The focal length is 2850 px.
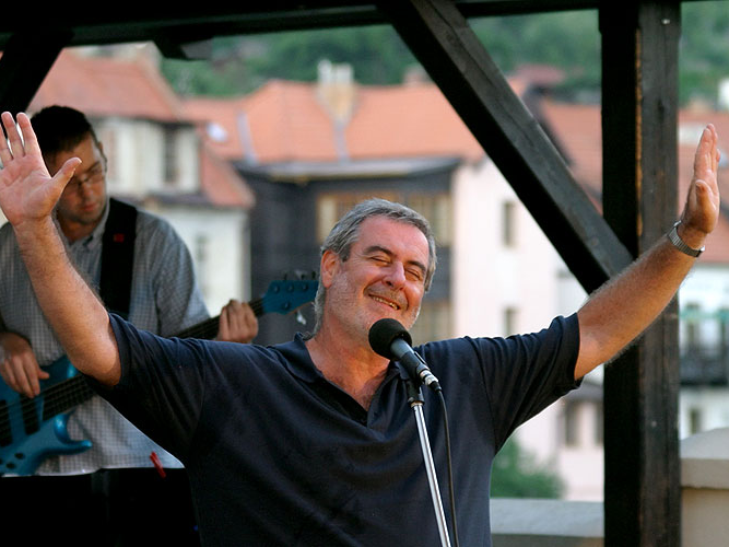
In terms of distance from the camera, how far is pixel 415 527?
19.1ft

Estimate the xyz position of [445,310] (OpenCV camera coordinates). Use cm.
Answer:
(217, 98, 7639)

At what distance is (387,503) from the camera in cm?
584

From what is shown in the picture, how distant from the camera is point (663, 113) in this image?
27.4ft

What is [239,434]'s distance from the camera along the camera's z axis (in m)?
5.92

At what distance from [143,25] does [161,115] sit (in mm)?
60684

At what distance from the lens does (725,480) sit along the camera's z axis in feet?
27.4

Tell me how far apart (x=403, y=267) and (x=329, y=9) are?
3178 millimetres

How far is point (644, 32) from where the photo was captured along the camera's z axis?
8.29 metres

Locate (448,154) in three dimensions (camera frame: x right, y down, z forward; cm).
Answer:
(220, -310, 7442)

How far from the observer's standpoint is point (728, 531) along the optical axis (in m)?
8.34

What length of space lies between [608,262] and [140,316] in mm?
1387

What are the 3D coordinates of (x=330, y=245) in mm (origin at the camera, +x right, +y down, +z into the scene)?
(-76, -63, 6408)

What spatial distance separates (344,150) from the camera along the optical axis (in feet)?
254

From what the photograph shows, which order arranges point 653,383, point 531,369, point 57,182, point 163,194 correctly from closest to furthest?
point 57,182 → point 531,369 → point 653,383 → point 163,194

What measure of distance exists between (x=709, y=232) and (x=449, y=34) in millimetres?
2059

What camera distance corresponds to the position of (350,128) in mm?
79385

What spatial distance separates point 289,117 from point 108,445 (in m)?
71.6

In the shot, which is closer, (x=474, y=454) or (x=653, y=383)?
(x=474, y=454)

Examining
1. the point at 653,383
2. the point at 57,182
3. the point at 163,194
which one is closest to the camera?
the point at 57,182

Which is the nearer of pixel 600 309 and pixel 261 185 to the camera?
pixel 600 309

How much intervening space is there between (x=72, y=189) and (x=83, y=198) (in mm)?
44

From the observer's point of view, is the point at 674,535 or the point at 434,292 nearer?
the point at 674,535
